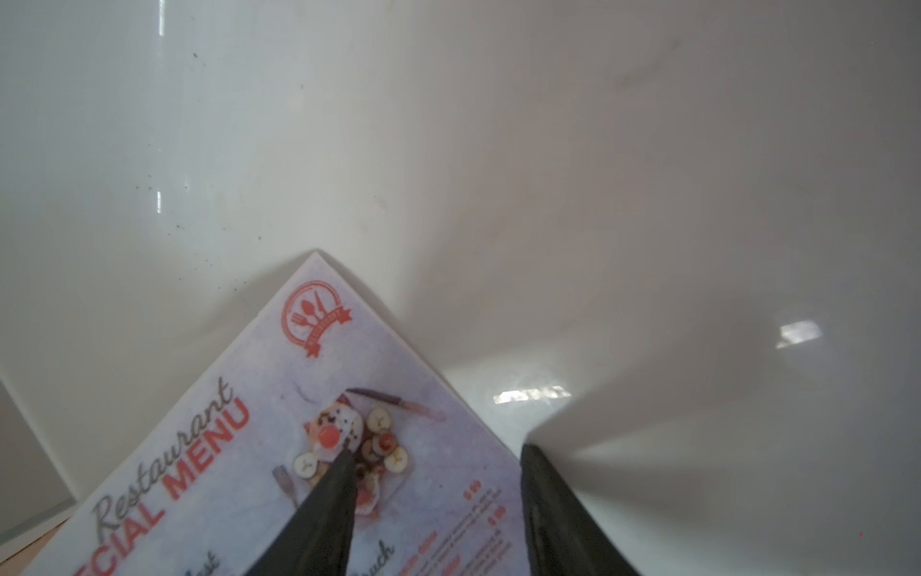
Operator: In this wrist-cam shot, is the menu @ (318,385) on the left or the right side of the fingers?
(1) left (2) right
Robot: (1) left
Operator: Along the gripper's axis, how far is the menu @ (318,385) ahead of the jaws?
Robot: 16 mm
